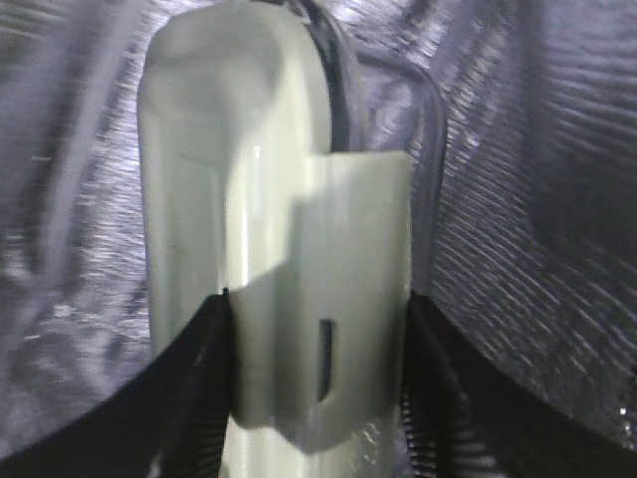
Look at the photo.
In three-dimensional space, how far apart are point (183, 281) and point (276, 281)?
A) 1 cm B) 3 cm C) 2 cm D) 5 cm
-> D
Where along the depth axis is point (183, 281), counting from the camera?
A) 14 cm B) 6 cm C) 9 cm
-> A
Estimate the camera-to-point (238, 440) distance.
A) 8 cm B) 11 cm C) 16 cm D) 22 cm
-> B
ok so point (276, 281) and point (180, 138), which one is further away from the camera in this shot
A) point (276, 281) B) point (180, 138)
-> B
